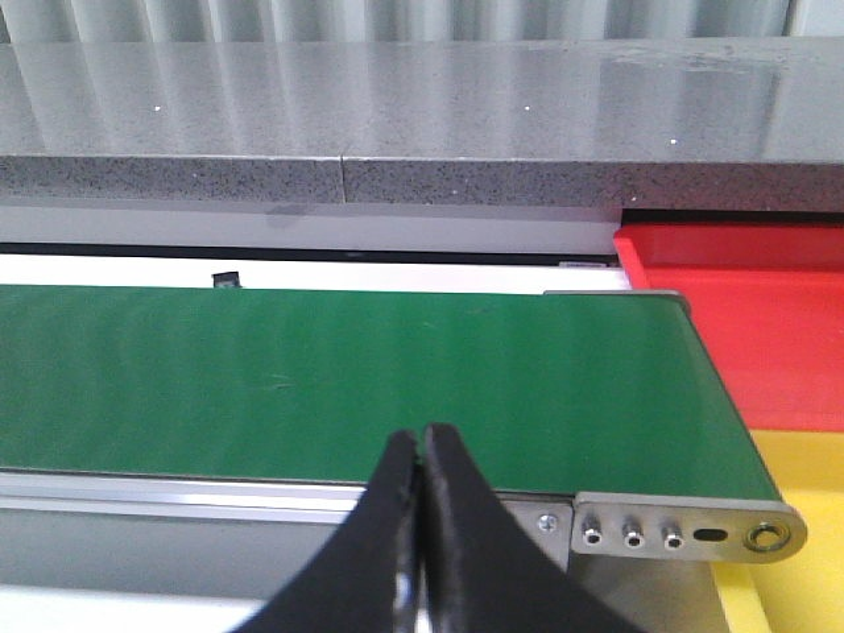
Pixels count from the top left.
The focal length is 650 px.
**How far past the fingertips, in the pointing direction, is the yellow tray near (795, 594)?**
approximately 0.118 m

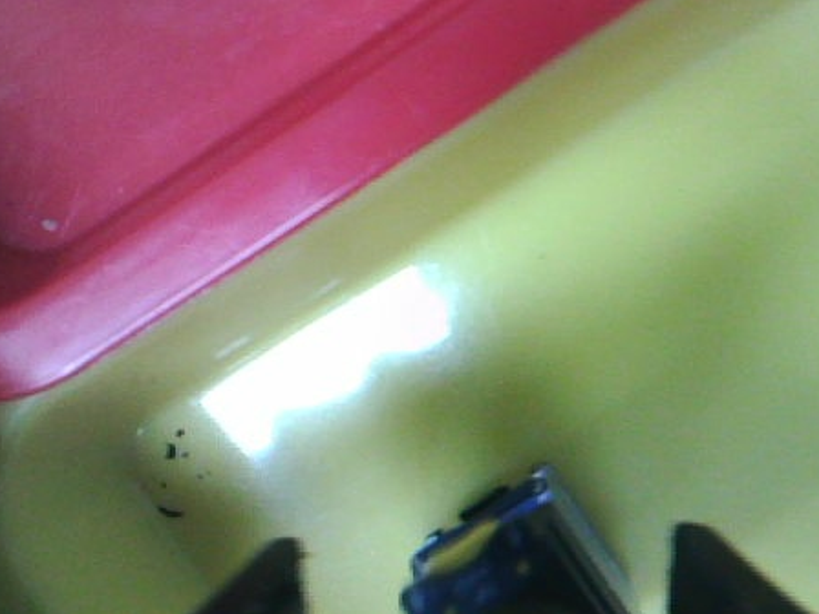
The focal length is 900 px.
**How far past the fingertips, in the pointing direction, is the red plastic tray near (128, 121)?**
approximately 0.075 m

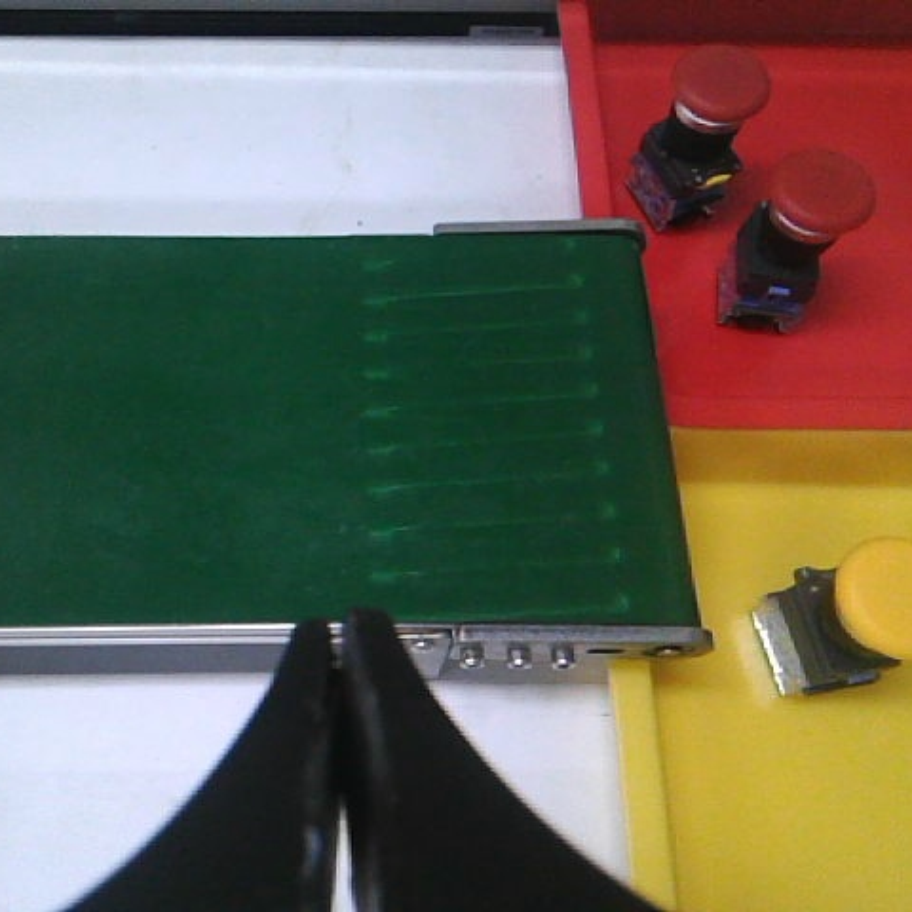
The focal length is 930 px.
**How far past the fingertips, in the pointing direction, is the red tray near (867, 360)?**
approximately 0.292 m

